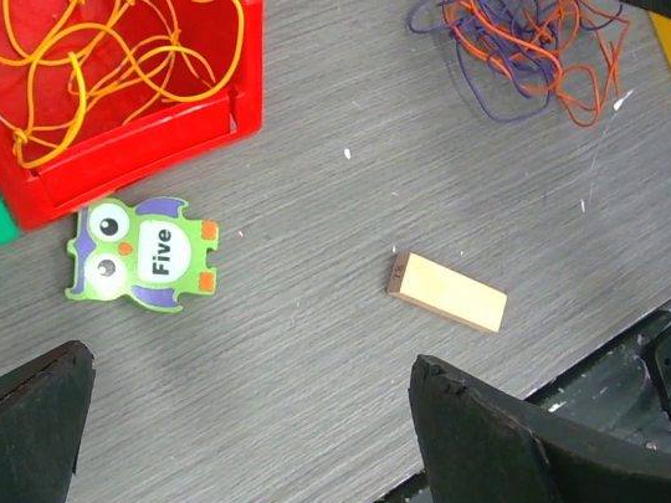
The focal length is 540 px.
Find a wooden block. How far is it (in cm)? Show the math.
Pixel: (426, 285)
Opposite edges: (440, 313), (456, 272)
Size in the image = sqrt((456 - 440)^2 + (313 - 272)^2) = 44 px
True size ≈ 2.6 cm
Depth = focal length * true size / size in the image = 540 * 2.6 / 44 = 31.9 cm
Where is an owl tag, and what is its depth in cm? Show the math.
Pixel: (138, 249)
Opposite edges: (67, 248), (206, 257)
Size in the image = sqrt((206 - 67)^2 + (257 - 248)^2) = 139 px
True size ≈ 6.3 cm
Depth = focal length * true size / size in the image = 540 * 6.3 / 139 = 24.5 cm
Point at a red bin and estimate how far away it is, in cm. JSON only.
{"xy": [119, 152], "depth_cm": 22.2}
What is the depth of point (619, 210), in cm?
38.4
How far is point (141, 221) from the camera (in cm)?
25.0
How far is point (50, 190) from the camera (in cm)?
21.5
